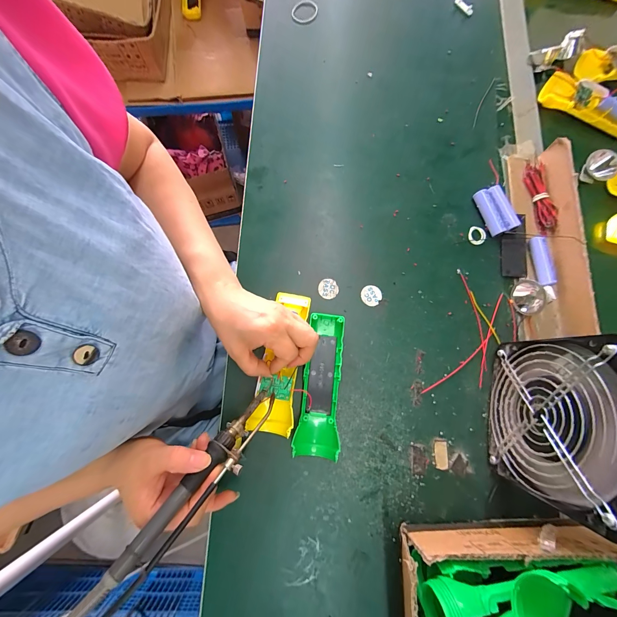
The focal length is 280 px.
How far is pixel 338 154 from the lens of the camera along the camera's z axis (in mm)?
410

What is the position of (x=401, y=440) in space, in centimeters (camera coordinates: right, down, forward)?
(11.0, 15.7, 33.5)

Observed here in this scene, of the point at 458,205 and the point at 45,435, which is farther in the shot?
the point at 458,205

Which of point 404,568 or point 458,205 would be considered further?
point 458,205

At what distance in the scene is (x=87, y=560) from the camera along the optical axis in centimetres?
89.9

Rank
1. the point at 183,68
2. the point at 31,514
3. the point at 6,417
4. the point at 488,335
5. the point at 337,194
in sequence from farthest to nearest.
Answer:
the point at 183,68
the point at 337,194
the point at 488,335
the point at 31,514
the point at 6,417

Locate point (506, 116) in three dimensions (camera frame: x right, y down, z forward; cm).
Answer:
(30.3, -29.3, 43.0)

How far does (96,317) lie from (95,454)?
109mm

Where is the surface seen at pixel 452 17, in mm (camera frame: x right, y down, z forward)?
(239, -484, 468)

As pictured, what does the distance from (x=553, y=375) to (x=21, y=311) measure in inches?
16.25

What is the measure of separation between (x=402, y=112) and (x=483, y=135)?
127 millimetres

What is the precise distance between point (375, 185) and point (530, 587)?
1.429 feet

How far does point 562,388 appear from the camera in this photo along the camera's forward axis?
25.2 cm

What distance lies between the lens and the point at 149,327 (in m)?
0.22

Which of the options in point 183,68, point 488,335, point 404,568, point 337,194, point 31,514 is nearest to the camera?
point 31,514

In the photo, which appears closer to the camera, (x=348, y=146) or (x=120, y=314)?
(x=120, y=314)

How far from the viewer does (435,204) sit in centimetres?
39.8

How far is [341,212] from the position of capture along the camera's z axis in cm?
39.3

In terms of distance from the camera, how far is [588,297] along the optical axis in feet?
1.10

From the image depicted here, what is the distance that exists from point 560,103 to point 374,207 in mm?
327

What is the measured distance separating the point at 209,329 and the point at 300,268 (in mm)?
139

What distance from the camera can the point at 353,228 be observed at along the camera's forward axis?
0.39 meters

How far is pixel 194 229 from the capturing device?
305 millimetres
